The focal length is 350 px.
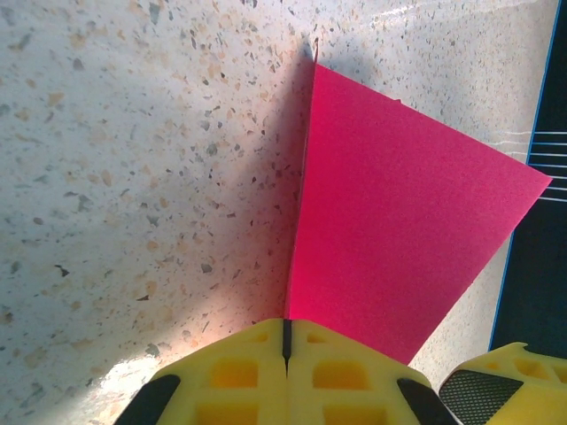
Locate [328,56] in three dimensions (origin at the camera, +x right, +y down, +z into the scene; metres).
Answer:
(0.017, -0.059, 0.130)

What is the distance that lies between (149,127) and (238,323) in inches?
2.74

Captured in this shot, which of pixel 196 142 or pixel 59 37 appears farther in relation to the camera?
pixel 196 142

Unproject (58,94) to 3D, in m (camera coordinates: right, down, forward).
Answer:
(-0.045, -0.024, 0.069)

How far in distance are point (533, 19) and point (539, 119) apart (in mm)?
220

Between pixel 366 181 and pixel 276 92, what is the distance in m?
0.042

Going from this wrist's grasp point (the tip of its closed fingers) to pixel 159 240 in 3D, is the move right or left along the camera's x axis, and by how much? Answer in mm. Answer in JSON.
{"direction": "left", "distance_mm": 34}

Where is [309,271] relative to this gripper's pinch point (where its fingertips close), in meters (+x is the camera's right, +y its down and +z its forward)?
(0.008, -0.013, 0.031)

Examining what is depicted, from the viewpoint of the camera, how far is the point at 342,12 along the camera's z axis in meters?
0.132

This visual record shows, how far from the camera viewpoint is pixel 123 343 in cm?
8.8

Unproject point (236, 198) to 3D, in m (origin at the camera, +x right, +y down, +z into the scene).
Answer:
(-0.015, -0.004, 0.108)

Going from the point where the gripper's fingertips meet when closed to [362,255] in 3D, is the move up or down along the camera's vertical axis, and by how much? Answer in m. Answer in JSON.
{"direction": "up", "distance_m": 0.019}

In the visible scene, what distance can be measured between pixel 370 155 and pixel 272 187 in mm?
35

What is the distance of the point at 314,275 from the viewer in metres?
0.123

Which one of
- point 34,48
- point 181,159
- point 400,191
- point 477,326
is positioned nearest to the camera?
point 34,48

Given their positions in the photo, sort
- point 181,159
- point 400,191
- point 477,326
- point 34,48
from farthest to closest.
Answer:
point 477,326, point 400,191, point 181,159, point 34,48

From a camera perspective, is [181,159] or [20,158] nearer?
[20,158]

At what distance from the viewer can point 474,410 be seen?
0.413 ft

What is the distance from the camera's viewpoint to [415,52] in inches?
7.22

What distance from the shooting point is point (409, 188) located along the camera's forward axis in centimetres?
11.1

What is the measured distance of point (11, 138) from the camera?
64mm

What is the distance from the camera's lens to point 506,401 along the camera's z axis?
0.122m

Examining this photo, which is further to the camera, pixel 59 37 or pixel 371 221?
pixel 371 221

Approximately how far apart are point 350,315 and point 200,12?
0.104 metres

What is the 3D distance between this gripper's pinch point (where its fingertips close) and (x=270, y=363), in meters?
0.026

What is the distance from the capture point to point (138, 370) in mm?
92

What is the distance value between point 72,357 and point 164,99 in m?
0.065
